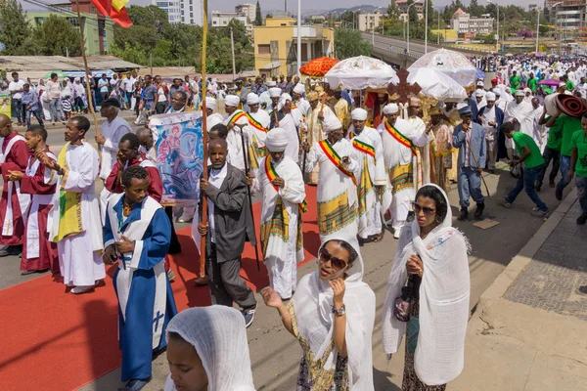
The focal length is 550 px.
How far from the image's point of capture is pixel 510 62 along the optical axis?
47.9 m

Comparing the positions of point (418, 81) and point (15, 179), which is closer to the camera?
point (15, 179)

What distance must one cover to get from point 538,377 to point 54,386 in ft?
12.8

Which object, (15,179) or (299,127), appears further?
(299,127)

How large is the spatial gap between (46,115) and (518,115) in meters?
17.2

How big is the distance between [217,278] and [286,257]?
83 centimetres

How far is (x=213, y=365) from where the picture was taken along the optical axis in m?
2.05

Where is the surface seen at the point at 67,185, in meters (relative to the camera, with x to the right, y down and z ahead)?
(-2.41, -0.11, 5.86)

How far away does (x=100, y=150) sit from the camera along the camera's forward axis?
7.43 m

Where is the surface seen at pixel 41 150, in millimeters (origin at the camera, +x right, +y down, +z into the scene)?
(-2833, -512, 6191)

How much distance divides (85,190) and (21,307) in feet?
4.70

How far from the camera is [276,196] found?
5.72 meters

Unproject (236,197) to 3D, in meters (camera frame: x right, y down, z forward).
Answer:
(-0.53, 0.02, 5.11)

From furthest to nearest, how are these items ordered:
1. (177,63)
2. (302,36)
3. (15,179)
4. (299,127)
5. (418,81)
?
(177,63) → (302,36) → (299,127) → (418,81) → (15,179)

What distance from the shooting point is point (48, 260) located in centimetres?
701

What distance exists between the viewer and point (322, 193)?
6.72m

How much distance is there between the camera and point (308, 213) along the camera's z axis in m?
9.44

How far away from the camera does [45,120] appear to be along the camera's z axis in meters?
21.5

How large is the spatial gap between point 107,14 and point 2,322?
3.59 metres

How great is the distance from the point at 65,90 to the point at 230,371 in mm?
21472

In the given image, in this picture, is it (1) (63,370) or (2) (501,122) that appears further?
(2) (501,122)

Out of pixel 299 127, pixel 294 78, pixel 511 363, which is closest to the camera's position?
pixel 511 363

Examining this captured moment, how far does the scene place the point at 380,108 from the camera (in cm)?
1198
